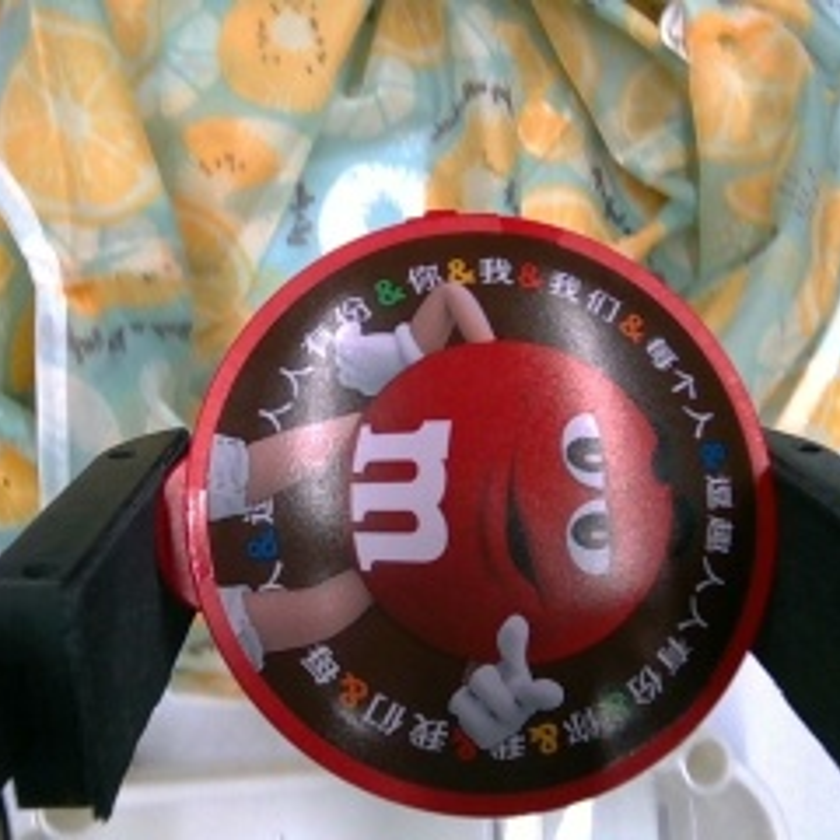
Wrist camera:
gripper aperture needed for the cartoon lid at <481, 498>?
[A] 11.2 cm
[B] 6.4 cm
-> [B] 6.4 cm
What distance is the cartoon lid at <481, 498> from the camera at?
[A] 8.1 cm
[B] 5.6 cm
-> [A] 8.1 cm
